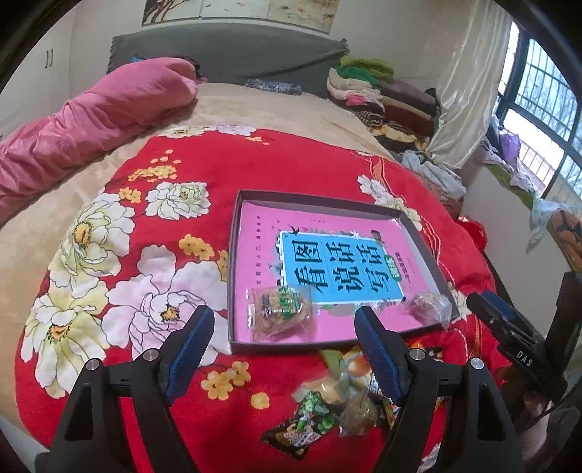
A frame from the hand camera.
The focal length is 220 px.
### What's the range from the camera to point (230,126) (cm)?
55.2 centimetres

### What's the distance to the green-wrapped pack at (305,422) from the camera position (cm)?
14.4 centimetres

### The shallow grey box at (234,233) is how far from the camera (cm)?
27.9 centimetres

